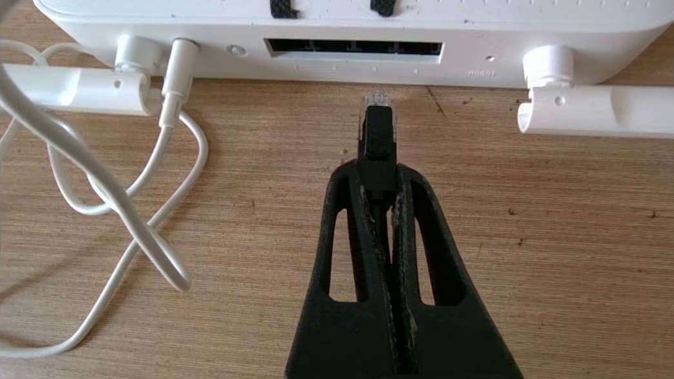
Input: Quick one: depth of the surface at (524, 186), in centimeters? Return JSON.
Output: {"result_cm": 14.3}
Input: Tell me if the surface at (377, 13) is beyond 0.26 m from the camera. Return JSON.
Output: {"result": false}
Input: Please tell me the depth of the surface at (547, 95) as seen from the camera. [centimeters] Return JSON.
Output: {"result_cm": 11.7}
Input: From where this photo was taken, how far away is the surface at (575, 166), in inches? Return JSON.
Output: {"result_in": 5.6}
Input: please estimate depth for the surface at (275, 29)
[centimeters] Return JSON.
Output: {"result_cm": 12.6}
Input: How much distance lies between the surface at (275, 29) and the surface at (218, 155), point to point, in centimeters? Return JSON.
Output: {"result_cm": 5.7}
